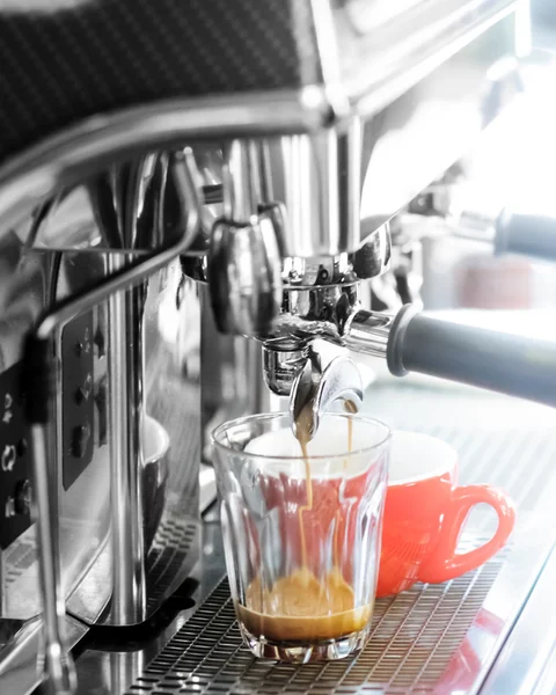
Input: Estimate the distance from the camera to the surface at [364, 2]. (Unit: cm) Just the number.
Output: 57.0
Input: In three-dimensional space, how far apart are the glass espresso cup at [301, 532] and the red ceramic cup at [431, 516] in cm? Just the number.
Output: 8.1
Input: Please determine how far apart the surface at [125, 72] and the surface at [144, 104] are. (Unit: cm) Just the number.
Output: 1.4
Input: Can you tell how far the red ceramic cup at [431, 516] is from the camera in cm? Just the number.
Output: 75.3
Input: Is the surface at [125, 72] farther from the camera than the glass espresso cup at [301, 532], or is it the other way around?
Output: glass espresso cup at [301, 532]
Input: Compute the depth of the surface at [313, 88] in camera coordinates. (Unit: cm) Just the number.
Output: 53.1
Input: Taking depth into account, what's the distance between the surface at [364, 2] and the surface at [313, 88] in cm? Just the number.
Output: 5.4
